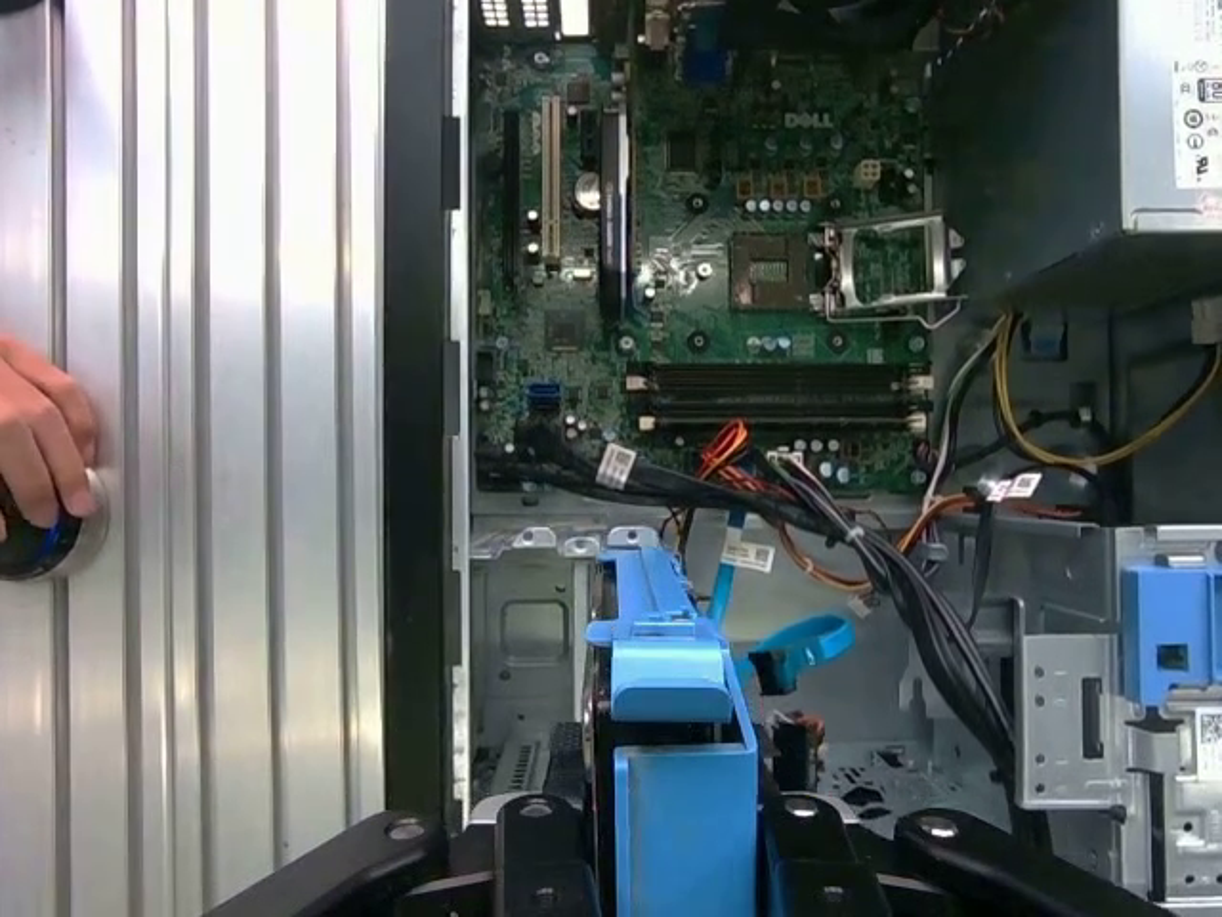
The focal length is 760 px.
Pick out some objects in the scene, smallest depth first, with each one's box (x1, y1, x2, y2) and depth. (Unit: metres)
1. metal power supply: [934, 0, 1222, 308], 0.295 m
2. black cable bundle: [489, 424, 1050, 848], 0.302 m
3. green motherboard: [474, 46, 928, 493], 0.407 m

